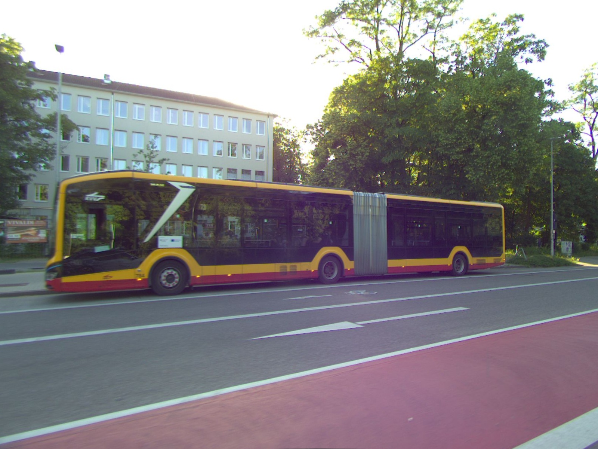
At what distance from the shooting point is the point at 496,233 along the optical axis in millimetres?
17385

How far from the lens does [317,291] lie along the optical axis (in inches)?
395

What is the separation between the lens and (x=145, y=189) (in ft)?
32.7

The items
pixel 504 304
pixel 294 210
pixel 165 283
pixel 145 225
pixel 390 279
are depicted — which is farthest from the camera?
pixel 294 210

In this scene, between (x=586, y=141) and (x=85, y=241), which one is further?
(x=586, y=141)

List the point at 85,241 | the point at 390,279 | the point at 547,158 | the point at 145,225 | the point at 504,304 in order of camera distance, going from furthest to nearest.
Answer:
the point at 547,158
the point at 390,279
the point at 145,225
the point at 85,241
the point at 504,304

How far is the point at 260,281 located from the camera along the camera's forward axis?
12598 mm

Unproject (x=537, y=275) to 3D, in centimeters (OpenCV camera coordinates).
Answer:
(953, 195, 1413)

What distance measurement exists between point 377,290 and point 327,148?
1451 cm

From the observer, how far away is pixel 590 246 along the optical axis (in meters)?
36.9

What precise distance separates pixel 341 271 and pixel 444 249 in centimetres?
532

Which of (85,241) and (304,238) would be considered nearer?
(85,241)

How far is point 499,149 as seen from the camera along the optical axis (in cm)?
2075

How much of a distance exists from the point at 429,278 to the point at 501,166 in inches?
454

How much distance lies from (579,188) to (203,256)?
3810 centimetres

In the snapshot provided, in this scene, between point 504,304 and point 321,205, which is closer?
point 504,304

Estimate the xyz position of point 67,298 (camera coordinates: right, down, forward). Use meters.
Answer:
(-5.64, 1.74, 9.37)

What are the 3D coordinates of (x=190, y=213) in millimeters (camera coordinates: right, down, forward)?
(-3634, -338, 12639)

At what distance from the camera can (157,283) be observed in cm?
1003

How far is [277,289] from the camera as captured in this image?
419 inches

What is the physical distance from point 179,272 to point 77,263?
2381mm

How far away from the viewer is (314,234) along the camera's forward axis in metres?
13.0

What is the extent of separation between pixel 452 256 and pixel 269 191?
8809 mm
